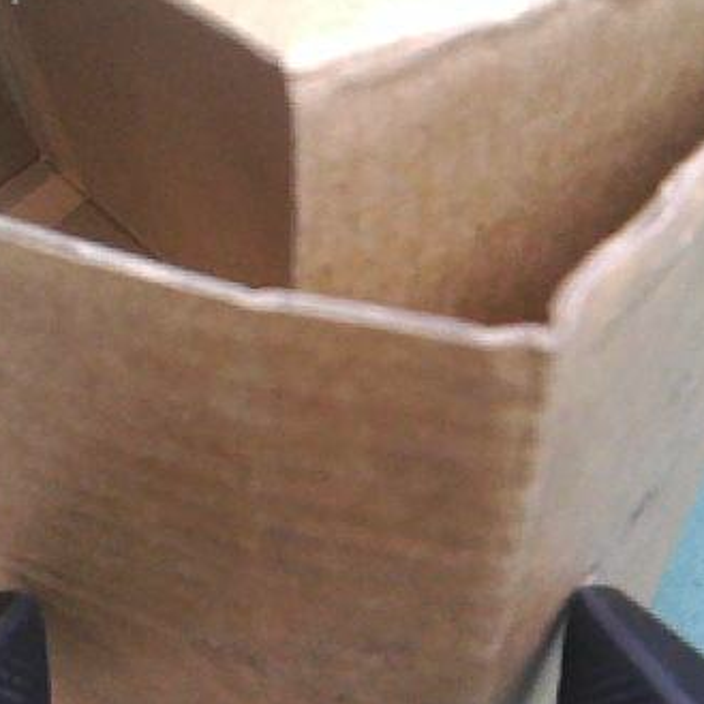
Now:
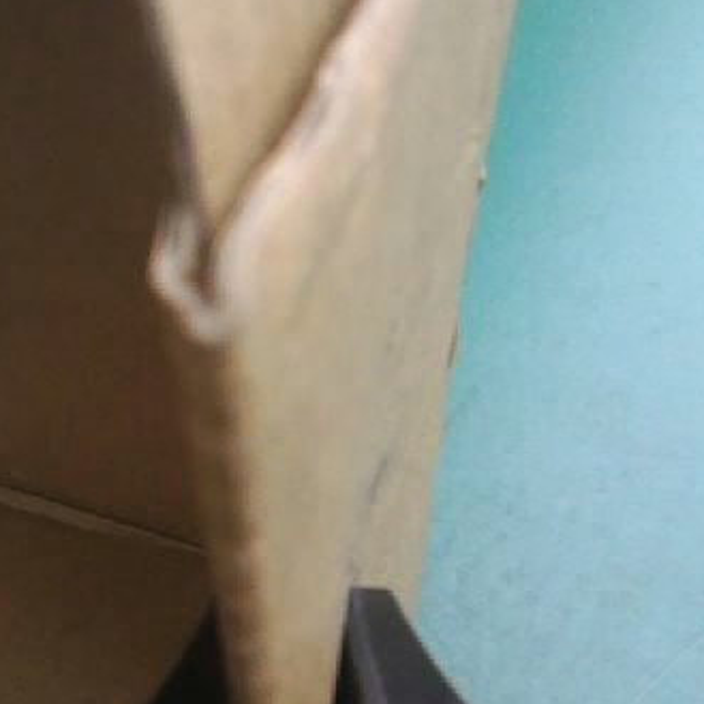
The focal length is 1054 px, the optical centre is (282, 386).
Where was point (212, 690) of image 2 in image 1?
on the gripper
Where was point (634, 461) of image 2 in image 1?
out of view
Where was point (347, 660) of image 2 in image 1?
on the gripper
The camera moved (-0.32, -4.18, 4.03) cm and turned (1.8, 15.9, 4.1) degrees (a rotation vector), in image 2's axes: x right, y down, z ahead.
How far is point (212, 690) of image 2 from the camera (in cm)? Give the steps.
Same point in image 1: it moves with the camera, so can't triangulate
Depth by eye ≈ 9.4 cm
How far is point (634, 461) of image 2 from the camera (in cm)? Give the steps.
Same point in image 1: out of view, so can't triangulate
Depth by eye ≈ 28.6 cm
